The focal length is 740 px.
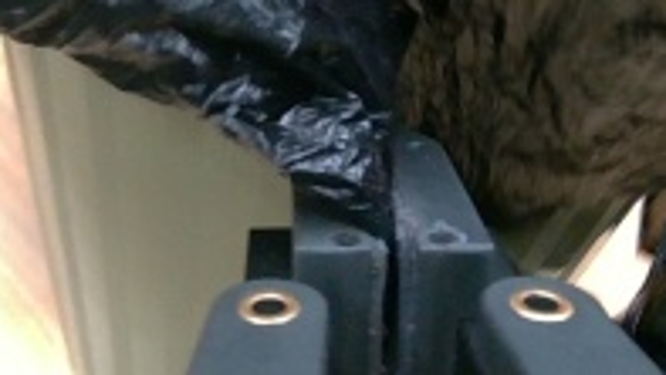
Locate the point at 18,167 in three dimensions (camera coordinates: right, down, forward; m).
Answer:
(-0.134, -0.009, 0.308)

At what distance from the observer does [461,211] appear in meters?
0.09

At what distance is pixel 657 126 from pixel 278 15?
5.5 centimetres

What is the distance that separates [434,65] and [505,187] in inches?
1.25

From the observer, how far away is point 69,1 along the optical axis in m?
0.08

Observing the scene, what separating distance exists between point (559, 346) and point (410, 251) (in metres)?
0.02

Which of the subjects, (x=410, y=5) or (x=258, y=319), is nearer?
(x=258, y=319)

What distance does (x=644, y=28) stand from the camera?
89 millimetres

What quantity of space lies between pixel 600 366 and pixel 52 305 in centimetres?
23.4

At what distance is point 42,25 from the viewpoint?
77 mm

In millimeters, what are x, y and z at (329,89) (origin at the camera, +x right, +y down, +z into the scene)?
(0, -11, 85)

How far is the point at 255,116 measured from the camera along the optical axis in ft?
0.27

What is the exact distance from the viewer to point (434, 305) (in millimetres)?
79

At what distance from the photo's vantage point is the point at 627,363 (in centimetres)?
6.3

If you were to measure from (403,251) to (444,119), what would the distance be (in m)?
0.04

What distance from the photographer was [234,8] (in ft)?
0.26

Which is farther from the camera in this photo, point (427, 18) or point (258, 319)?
point (427, 18)

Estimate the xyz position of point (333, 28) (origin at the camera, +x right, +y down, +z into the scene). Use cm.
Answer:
(0.0, -1.8, 8.3)

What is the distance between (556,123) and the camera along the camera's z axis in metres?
0.10
